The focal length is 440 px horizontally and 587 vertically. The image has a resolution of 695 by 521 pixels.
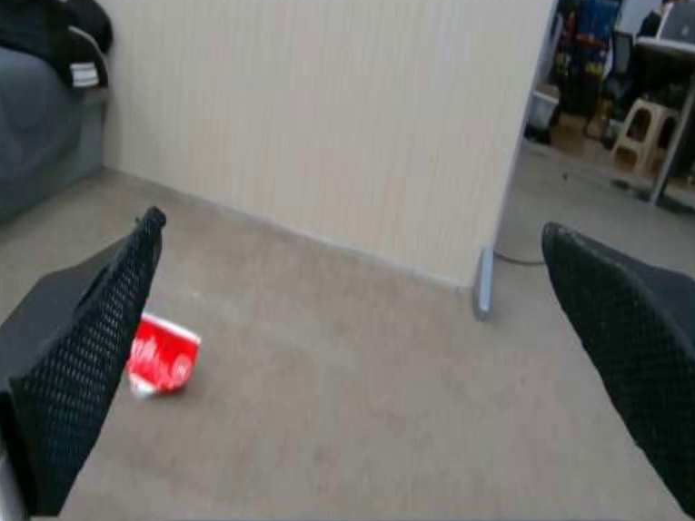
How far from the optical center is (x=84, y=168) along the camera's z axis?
1.233m

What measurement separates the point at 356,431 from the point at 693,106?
297.2 centimetres

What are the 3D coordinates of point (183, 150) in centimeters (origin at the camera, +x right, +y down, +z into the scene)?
(-48.5, -24.3, 128.5)

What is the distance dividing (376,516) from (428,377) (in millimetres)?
319

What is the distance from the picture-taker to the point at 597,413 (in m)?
0.981

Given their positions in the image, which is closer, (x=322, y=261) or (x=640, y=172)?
(x=322, y=261)

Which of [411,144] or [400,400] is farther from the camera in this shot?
[411,144]

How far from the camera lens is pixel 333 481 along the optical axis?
67.7cm

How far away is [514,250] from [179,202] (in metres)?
1.135

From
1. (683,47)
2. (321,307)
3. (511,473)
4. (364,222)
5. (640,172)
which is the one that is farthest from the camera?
(640,172)

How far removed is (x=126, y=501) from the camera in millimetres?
569

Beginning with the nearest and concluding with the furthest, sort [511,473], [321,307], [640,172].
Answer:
[511,473] → [321,307] → [640,172]

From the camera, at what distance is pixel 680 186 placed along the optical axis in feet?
10.892

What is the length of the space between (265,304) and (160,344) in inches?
11.78

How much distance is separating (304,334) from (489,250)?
1.913 ft

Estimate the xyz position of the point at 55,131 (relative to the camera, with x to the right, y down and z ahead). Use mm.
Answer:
(-717, -238, 1047)

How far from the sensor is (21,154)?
94.4 centimetres

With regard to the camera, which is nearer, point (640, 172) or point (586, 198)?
point (586, 198)

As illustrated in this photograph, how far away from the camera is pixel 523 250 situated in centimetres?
163.5

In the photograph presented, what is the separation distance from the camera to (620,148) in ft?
13.170

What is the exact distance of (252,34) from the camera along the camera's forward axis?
1.175 meters

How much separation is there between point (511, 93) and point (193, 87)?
85.4 cm

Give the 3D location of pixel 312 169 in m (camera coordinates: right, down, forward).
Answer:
(-0.101, -0.192, 1.254)
